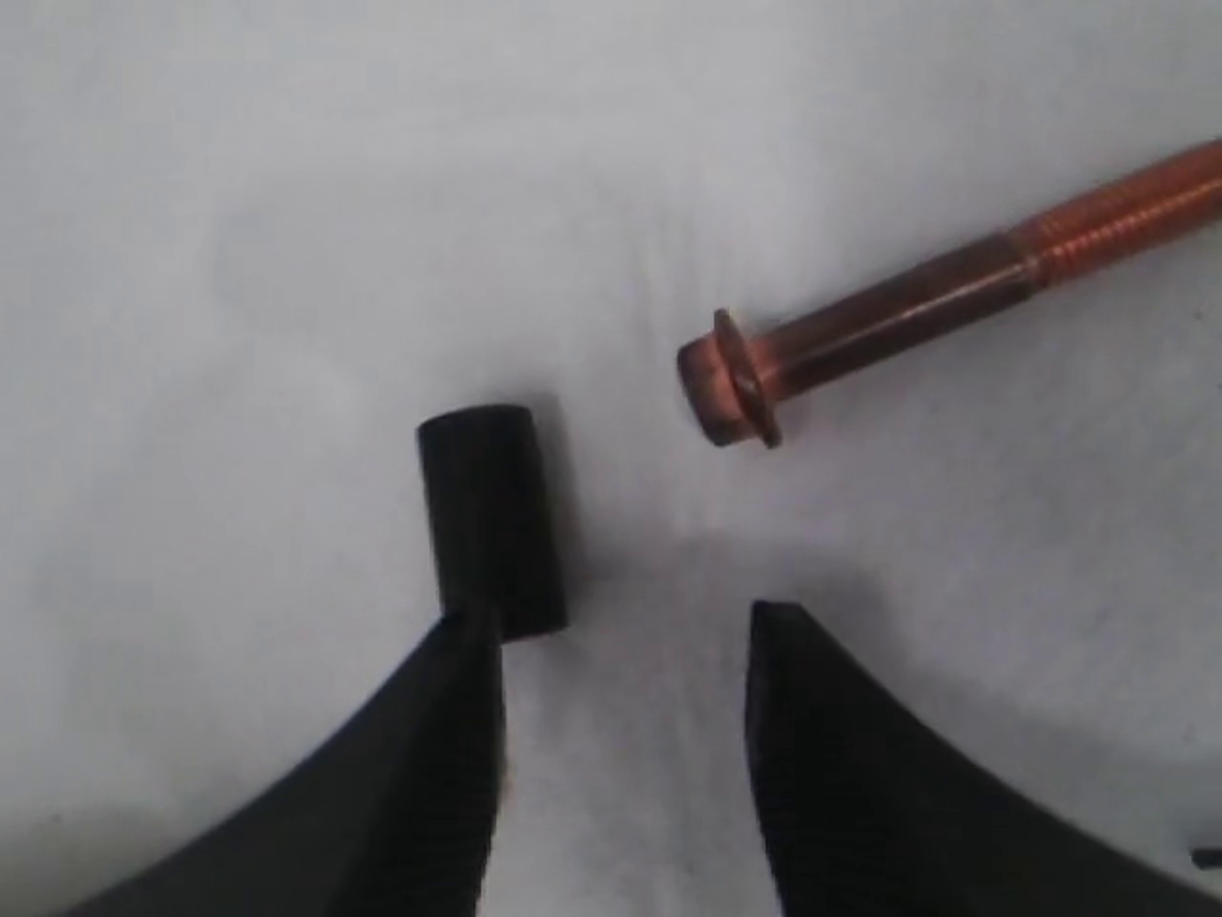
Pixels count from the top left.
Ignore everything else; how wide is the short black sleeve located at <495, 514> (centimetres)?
2 cm
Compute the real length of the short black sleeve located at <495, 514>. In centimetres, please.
4 cm
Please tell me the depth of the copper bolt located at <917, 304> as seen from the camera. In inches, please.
5 in
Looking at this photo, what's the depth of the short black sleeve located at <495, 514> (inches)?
6 in
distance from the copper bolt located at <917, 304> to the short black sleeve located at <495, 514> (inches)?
3 in
